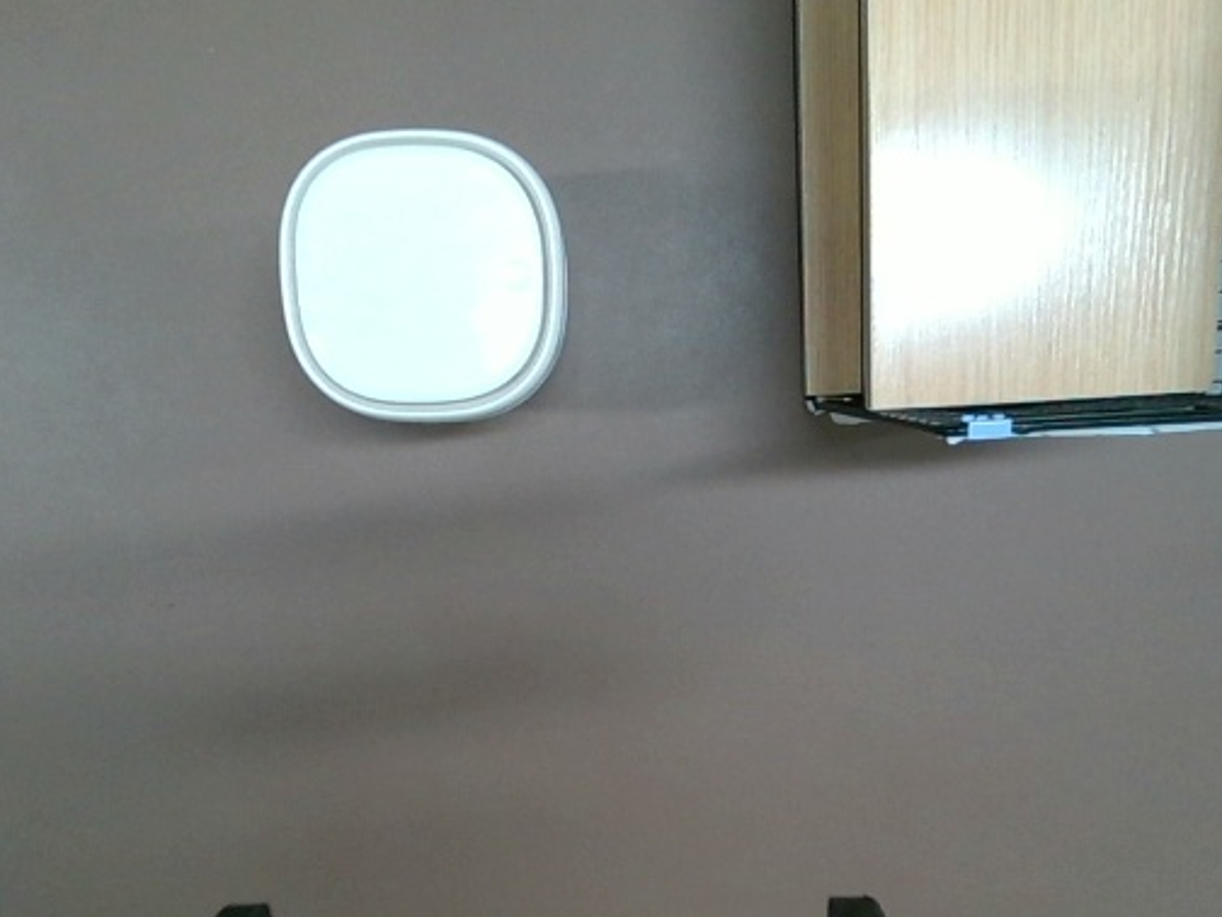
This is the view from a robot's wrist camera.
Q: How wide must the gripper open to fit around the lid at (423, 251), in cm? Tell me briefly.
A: Width-wise, the lid at (423, 251) comes in at 12.9 cm.
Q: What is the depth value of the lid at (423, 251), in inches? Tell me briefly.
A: From the lens, the lid at (423, 251) is about 16.9 in away.
